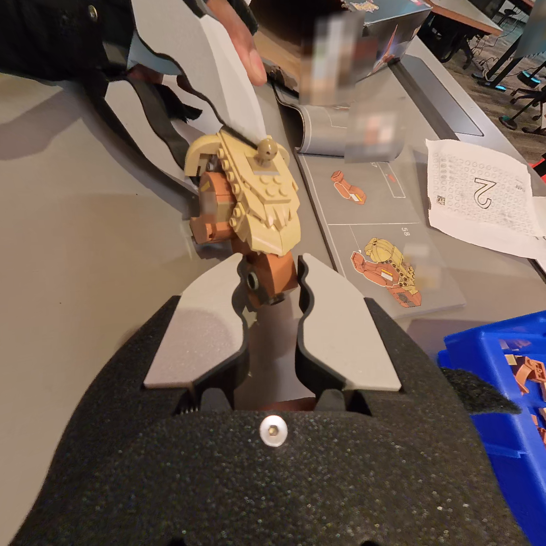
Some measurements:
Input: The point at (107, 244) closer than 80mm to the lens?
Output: No
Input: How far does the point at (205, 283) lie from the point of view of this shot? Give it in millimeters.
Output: It's roughly 100mm from the lens.
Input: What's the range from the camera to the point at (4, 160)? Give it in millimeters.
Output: Depth: 167mm.
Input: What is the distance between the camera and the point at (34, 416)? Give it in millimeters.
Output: It's roughly 114mm from the lens.
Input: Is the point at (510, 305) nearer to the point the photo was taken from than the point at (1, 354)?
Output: No
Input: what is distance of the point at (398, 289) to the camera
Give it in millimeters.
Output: 205mm or so.
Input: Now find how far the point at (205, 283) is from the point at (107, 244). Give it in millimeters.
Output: Just about 108mm.
